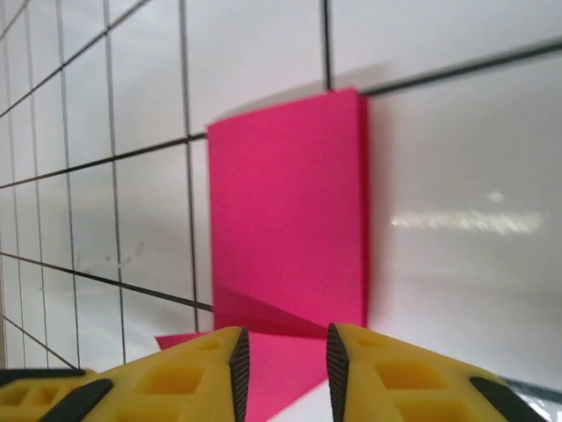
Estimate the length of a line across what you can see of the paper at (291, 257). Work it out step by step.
Actual size ~ 13.4 cm
Edges: (286, 103), (297, 399)
Size in the image = sqrt((297 - 286)**2 + (399 - 103)**2) = 296 px
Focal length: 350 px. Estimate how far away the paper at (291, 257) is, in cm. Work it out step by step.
Distance = focal length * actual size / size in the image = 350 * 13.4 / 296 = 15.8 cm
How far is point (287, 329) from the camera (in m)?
0.159
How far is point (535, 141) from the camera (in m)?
0.100
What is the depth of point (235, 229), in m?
0.178
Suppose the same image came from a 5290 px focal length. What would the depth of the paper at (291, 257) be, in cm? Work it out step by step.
Distance = focal length * actual size / size in the image = 5290 * 13.4 / 296 = 239.5 cm
